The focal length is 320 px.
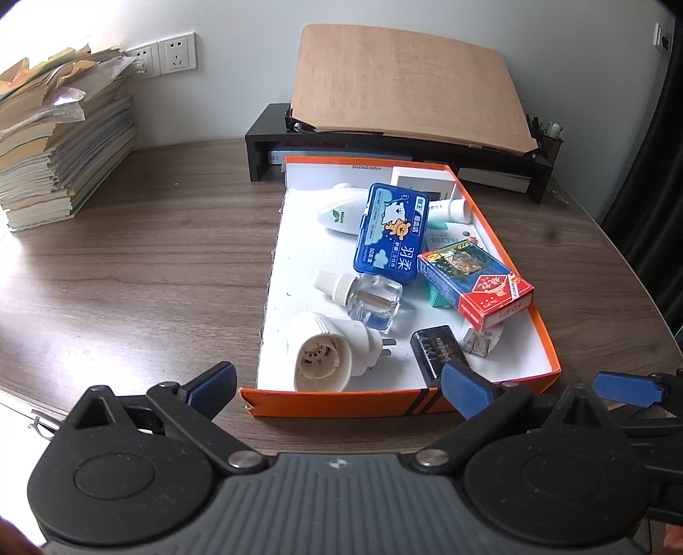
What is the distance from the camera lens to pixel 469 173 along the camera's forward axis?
1.528ft

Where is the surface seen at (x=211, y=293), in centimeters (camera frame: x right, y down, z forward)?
(-12.6, 0.2, 29.4)

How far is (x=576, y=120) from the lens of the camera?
1.722 feet

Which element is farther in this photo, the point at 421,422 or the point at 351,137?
the point at 351,137

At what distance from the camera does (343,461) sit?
60 mm

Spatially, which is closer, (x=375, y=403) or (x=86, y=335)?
(x=375, y=403)

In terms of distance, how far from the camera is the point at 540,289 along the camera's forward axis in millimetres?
322

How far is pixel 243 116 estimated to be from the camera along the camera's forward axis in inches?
22.24

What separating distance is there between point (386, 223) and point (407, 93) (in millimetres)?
277

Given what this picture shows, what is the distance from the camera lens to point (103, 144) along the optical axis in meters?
0.44

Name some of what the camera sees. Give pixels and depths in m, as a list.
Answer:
- orange tray (397,400): 0.195 m

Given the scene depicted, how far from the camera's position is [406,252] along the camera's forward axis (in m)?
0.28

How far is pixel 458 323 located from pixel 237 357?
19.5 centimetres

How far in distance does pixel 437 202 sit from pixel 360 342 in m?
0.22

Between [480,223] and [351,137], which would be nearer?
[480,223]

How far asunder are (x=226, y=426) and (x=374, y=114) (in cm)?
40.9

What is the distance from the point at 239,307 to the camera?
0.28 m

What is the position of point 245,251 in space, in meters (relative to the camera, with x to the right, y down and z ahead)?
(-0.104, -0.043, 0.339)
